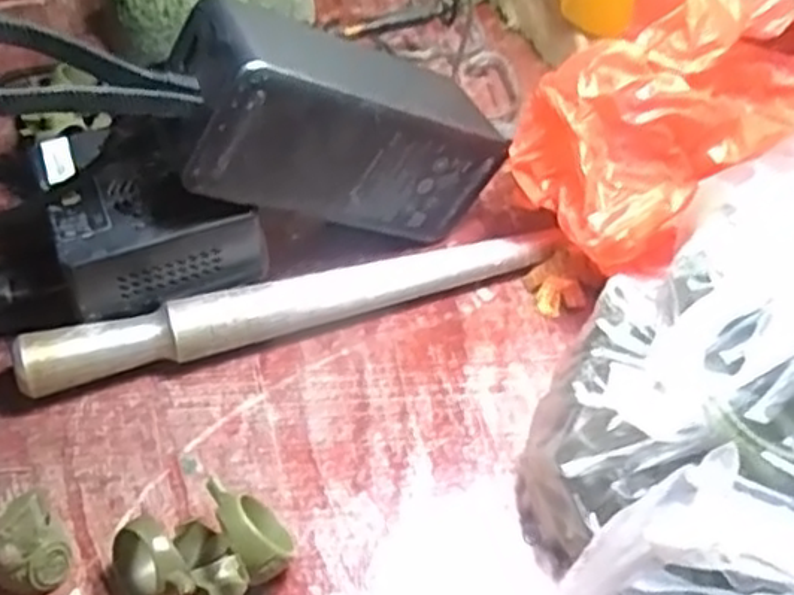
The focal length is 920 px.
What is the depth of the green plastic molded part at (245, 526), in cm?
29.1
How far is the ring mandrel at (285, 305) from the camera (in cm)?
35.4
